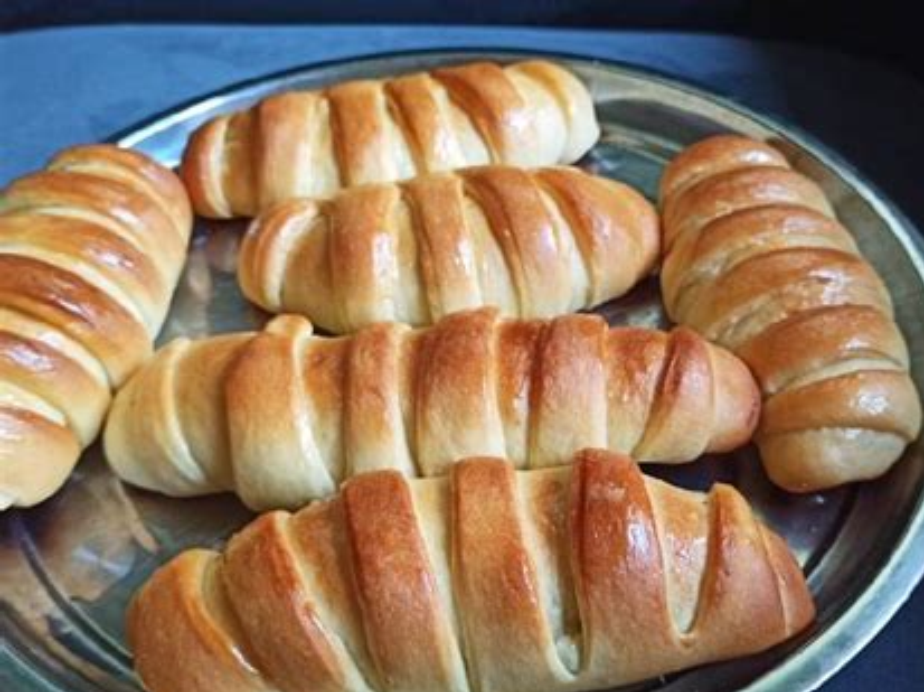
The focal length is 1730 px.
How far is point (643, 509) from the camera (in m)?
0.350
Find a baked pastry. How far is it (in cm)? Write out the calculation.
Pixel: (464, 592)
Edge pixels: (128, 632), (793, 558)
Size in the image = √((793 - 128)² + (632 - 558)²) = 669 px
Real size ≈ 13.5 cm
Depth = focal length × real size / size in the image = 1730 × 13.5 / 669 = 34.9 cm
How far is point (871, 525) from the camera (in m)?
0.387
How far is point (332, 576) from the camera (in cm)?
35.0
